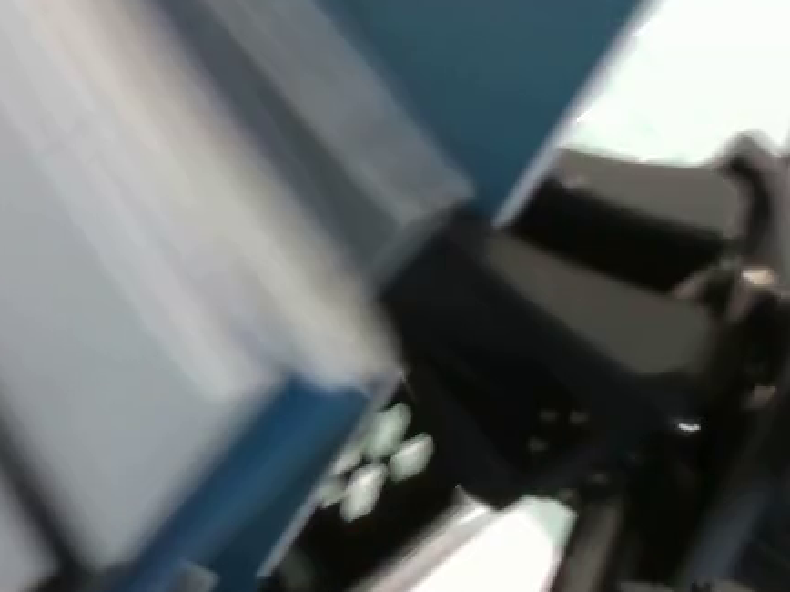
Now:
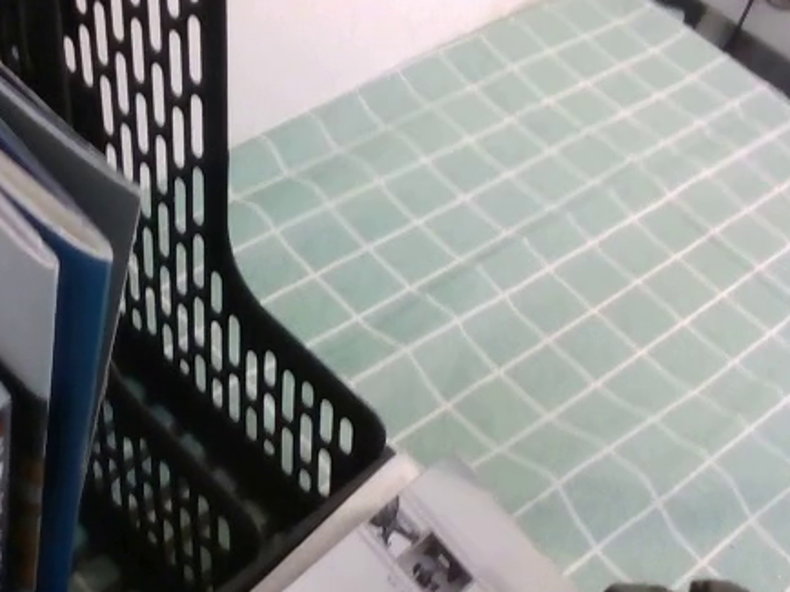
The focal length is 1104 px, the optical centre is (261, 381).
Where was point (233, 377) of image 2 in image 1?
hidden
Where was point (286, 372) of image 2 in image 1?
hidden
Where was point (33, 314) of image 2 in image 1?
[152, 460]
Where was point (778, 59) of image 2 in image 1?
out of view
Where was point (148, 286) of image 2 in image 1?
hidden
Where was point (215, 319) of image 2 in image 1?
hidden
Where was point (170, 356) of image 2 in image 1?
hidden
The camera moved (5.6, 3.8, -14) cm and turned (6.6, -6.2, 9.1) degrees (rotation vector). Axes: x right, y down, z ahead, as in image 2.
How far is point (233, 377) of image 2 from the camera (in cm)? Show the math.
In image 1: hidden, so can't triangulate
Estimated depth ~ 57.1 cm
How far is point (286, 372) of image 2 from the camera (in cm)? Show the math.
In image 1: hidden, so can't triangulate
Estimated depth ~ 53.5 cm
